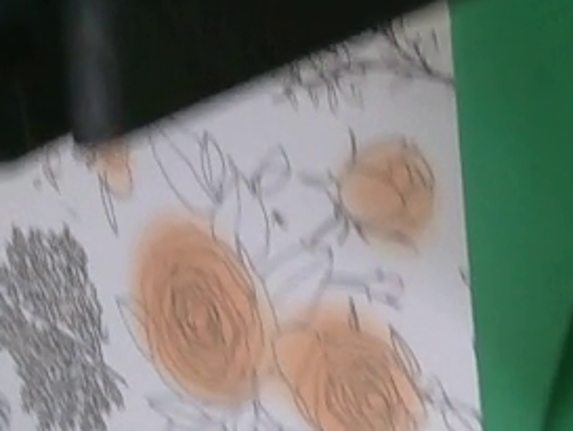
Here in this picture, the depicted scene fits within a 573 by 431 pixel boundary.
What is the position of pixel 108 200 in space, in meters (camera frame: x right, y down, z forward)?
(-0.041, -0.003, 0.190)

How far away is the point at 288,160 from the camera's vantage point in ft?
0.50

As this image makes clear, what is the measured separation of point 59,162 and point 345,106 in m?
0.09

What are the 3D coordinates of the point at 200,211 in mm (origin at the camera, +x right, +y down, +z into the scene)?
(-18, -1, 170)

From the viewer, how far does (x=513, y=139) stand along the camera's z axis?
4.78 inches

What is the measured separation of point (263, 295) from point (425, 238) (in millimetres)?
40

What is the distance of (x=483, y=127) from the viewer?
0.12 m

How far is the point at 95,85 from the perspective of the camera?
0.06 m

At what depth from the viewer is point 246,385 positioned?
0.17 metres

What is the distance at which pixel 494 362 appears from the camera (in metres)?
0.13

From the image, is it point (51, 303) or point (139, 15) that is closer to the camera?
point (139, 15)

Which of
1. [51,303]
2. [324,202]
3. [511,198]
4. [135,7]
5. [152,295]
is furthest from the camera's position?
[51,303]

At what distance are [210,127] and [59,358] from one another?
0.09 metres

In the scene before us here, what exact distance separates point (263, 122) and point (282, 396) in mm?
54

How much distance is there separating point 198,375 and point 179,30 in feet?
0.42

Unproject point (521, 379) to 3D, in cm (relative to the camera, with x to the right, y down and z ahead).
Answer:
(3.7, 2.6, 12.7)

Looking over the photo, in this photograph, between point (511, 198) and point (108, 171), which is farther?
point (108, 171)

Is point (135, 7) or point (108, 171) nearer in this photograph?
point (135, 7)

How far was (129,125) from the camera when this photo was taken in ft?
0.21

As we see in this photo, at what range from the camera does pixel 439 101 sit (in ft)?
0.42

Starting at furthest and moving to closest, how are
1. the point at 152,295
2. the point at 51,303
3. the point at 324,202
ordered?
the point at 51,303 > the point at 152,295 > the point at 324,202

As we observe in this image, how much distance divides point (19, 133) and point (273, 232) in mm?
92

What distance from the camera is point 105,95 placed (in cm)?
6.2
